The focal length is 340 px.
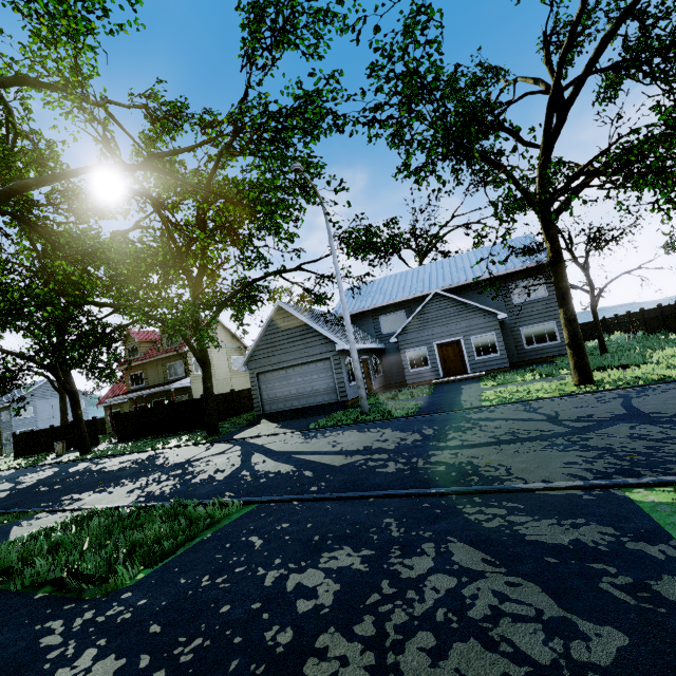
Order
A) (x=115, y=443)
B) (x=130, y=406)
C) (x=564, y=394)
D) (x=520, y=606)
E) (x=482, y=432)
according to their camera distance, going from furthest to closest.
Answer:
1. (x=130, y=406)
2. (x=115, y=443)
3. (x=564, y=394)
4. (x=482, y=432)
5. (x=520, y=606)

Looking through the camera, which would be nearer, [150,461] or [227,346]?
[150,461]

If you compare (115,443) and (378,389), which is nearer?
(378,389)

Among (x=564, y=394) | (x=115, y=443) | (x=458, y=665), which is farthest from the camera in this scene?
(x=115, y=443)

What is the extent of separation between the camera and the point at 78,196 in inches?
868

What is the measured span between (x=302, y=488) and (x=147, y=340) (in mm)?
30813

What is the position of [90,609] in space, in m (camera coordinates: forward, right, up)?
(3.51, -2.57, -2.83)

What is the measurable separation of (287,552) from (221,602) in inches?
35.9

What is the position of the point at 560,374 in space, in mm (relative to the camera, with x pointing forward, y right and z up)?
(14312, 9415, -1543)

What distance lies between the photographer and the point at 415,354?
21.6 m

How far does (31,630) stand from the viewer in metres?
3.36

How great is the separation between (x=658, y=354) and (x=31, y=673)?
17951 millimetres

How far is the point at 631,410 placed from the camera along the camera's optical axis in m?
7.38

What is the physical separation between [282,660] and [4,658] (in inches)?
107

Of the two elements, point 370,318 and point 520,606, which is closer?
point 520,606

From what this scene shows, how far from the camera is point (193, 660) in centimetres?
255

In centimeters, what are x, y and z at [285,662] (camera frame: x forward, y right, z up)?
(237, -37, -227)

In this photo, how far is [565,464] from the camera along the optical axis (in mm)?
5188

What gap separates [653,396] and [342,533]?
8.65 metres

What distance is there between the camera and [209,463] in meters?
10.8

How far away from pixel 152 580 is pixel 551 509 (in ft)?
15.3

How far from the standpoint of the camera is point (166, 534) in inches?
210

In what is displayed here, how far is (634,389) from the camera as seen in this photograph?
9.57m
